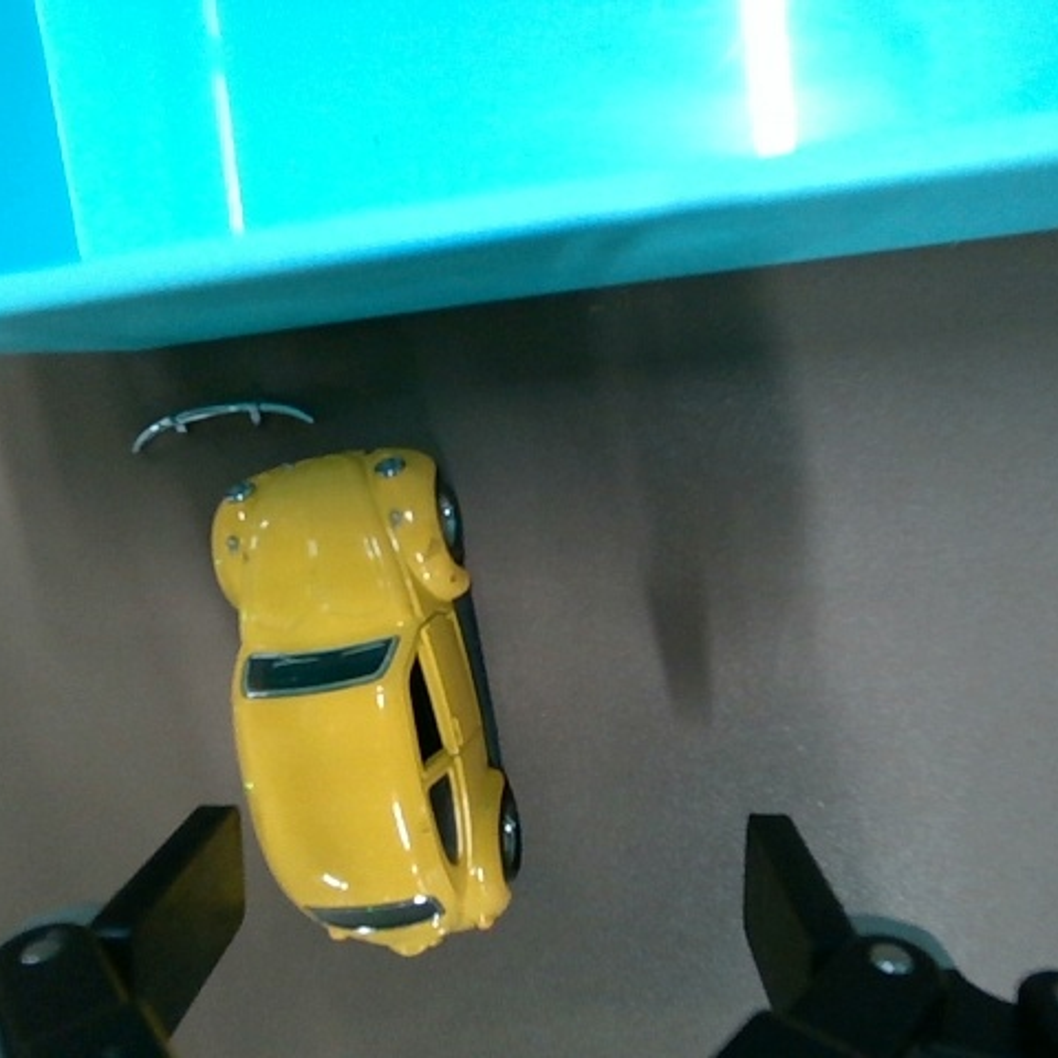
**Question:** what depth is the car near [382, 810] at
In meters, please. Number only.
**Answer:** 0.156

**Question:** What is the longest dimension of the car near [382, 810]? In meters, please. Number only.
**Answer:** 0.102

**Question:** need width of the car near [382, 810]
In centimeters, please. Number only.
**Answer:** 5.0

